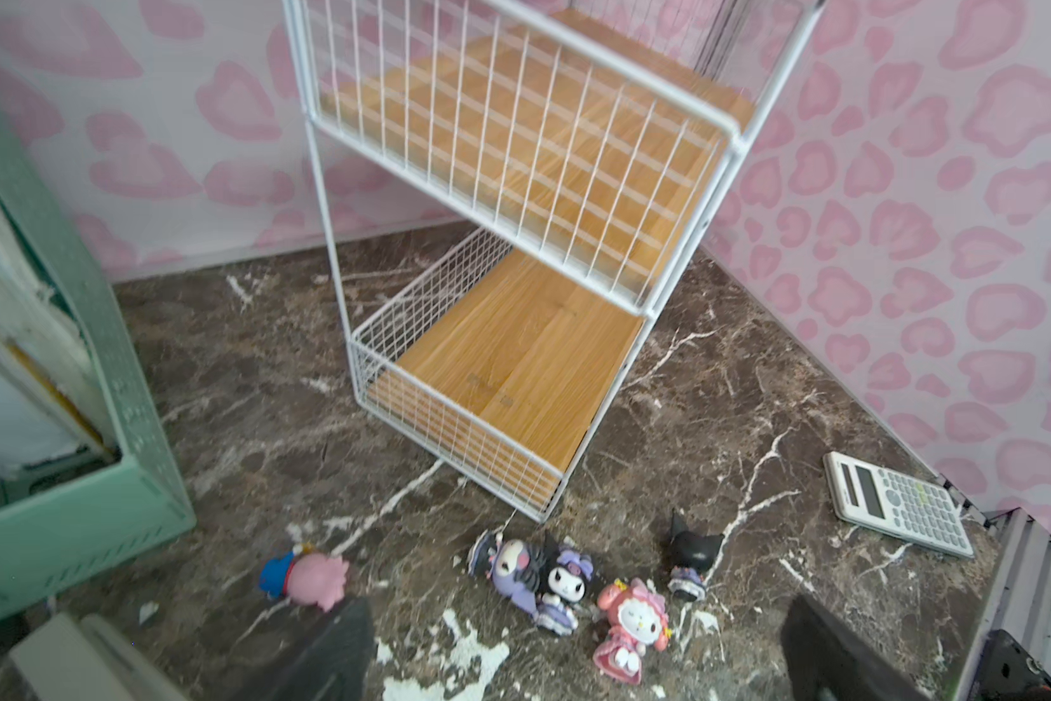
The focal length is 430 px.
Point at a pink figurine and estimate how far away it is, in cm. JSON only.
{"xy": [633, 605], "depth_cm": 31.9}
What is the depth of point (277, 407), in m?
0.366
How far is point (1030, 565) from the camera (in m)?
0.520
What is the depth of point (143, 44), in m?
0.326
